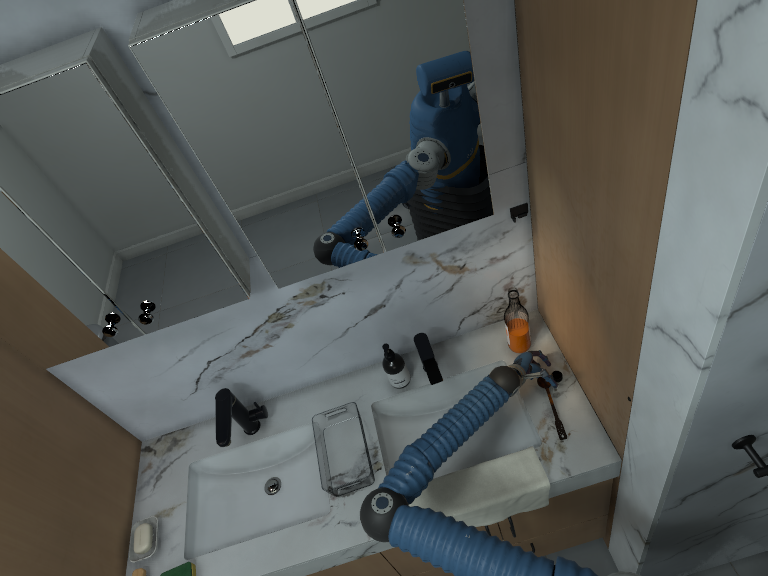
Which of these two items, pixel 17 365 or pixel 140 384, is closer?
pixel 17 365

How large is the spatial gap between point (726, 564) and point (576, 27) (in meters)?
1.977

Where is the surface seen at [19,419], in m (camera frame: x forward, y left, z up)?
(1.405, 0.954, -0.344)

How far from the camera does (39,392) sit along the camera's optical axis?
150.6 centimetres

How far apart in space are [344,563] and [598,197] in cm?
128.6

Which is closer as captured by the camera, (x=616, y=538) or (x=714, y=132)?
(x=714, y=132)

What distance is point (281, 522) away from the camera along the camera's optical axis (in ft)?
5.683

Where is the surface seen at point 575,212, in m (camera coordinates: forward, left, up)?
(1.165, -0.416, 0.164)

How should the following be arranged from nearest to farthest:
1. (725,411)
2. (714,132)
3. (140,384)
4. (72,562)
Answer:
(714,132) < (725,411) < (72,562) < (140,384)

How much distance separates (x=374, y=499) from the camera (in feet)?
3.934

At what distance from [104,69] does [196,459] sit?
4.260 feet

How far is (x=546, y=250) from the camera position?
1491 mm

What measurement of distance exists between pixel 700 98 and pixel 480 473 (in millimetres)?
1167

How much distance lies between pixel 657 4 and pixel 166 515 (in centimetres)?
180.2

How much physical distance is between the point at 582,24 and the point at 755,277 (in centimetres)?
46.3

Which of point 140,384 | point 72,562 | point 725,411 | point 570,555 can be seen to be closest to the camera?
point 725,411

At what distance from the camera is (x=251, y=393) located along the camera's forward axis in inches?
72.51

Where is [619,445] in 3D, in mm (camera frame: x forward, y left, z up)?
(1429, -627, -420)

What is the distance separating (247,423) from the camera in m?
1.764

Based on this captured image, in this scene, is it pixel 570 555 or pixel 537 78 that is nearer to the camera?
pixel 537 78

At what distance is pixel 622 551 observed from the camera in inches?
71.57

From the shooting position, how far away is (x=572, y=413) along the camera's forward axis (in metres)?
1.569

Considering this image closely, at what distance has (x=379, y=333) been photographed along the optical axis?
1757 millimetres
